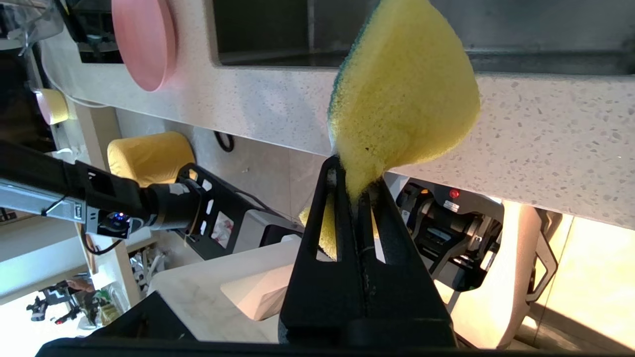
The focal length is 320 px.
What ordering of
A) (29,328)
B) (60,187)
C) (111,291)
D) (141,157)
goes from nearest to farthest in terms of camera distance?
(60,187) < (111,291) < (141,157) < (29,328)

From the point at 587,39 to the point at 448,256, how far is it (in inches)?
27.49

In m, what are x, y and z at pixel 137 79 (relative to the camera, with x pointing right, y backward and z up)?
(-0.341, -0.598, 0.190)

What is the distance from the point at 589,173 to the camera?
224 mm

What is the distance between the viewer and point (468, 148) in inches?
10.78

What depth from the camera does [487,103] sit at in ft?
0.83

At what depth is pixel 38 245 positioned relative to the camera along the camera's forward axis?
271.5cm

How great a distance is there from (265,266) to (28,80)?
1.28 m

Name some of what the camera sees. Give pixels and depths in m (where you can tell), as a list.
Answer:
- pink plate [144,39]: 0.583 m
- yellow sponge [402,94]

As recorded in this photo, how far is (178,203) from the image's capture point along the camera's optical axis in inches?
22.80

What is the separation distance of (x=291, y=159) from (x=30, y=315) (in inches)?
170.27

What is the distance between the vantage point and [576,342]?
3.427 feet

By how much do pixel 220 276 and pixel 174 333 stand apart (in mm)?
81

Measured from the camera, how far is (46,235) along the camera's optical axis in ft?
9.20

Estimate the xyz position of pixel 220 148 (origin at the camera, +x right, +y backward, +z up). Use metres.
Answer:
(-0.655, -2.147, 0.210)

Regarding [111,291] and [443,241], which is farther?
[111,291]

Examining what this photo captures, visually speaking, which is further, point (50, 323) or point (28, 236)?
point (50, 323)

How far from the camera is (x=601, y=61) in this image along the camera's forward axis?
0.910ft
